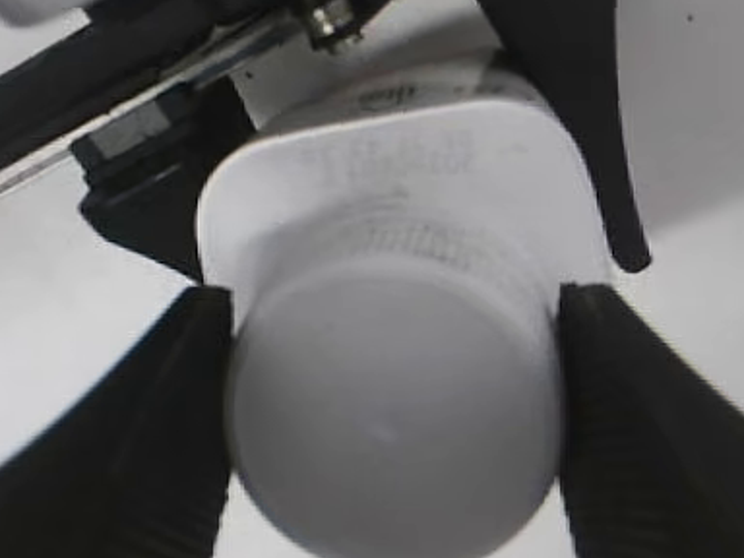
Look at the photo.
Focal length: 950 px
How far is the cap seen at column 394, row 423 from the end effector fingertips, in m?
0.020 meters.
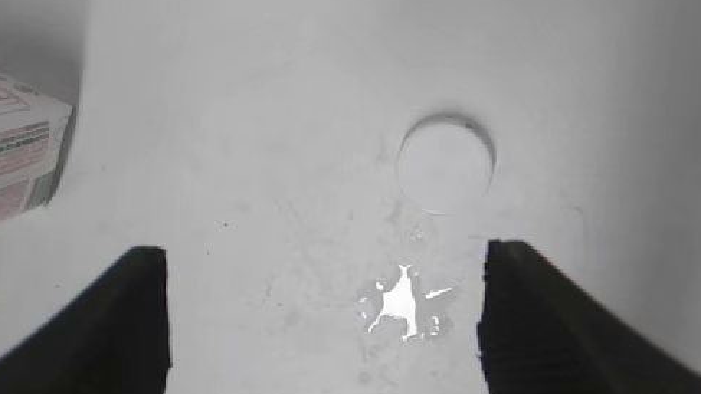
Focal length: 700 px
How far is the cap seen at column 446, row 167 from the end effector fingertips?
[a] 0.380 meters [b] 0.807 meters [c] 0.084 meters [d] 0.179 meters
[d] 0.179 meters
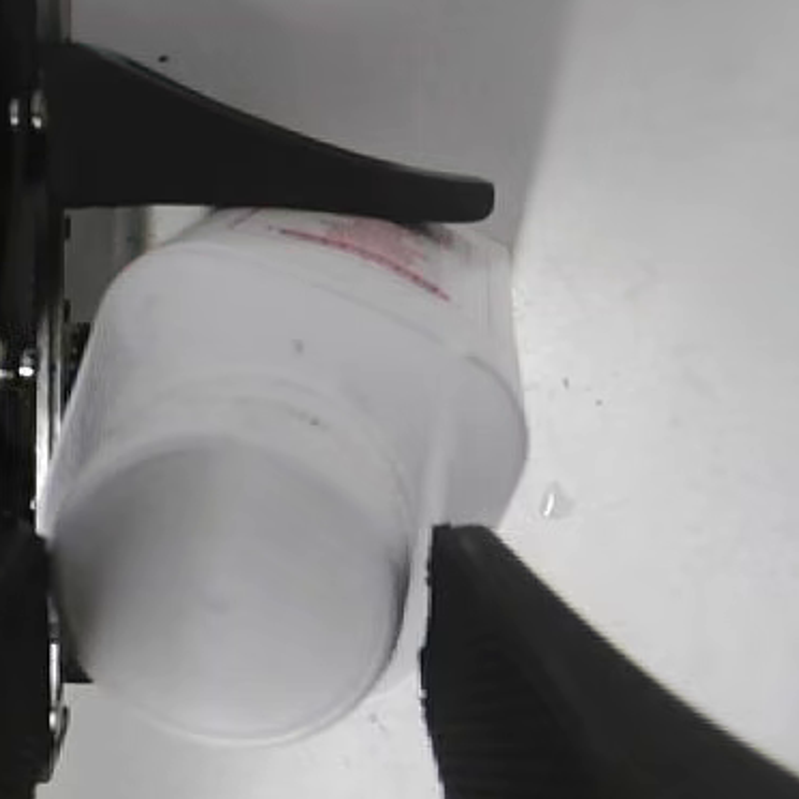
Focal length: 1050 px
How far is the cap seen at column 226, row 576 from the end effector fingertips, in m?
0.016 meters.
